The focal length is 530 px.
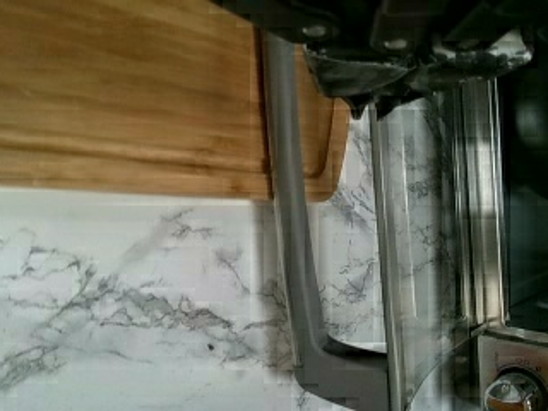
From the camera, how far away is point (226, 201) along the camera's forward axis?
0.301 metres

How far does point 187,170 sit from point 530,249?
13.07 inches

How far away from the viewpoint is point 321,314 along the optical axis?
0.977 feet

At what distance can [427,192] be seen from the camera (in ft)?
1.395

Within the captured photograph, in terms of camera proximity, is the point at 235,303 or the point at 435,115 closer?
the point at 235,303

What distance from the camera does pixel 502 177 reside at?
0.396 m

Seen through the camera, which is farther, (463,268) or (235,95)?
(463,268)

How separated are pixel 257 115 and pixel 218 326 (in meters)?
0.120

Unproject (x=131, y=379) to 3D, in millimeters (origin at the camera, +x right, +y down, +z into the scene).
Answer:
(-71, 86, 265)

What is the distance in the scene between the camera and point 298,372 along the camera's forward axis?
0.291m

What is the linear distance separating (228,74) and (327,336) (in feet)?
0.504

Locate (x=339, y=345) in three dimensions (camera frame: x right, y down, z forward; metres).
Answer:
(0.037, 0.078, 0.294)

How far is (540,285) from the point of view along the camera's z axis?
0.472 metres

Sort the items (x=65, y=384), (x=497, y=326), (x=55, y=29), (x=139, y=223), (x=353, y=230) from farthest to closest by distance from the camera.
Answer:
1. (x=497, y=326)
2. (x=353, y=230)
3. (x=139, y=223)
4. (x=65, y=384)
5. (x=55, y=29)

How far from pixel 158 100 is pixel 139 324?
0.367 feet

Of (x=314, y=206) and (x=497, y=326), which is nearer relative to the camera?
(x=314, y=206)

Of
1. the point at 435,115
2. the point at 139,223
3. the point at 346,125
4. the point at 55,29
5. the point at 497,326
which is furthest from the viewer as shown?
the point at 435,115

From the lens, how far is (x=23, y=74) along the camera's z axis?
0.216 m

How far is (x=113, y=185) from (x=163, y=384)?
0.358 feet

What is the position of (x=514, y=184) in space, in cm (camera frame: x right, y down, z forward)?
(19.0, -1.7, 41.8)

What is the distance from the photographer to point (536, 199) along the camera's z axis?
454 millimetres

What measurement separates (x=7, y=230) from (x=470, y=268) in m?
0.327

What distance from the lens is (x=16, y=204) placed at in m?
0.231
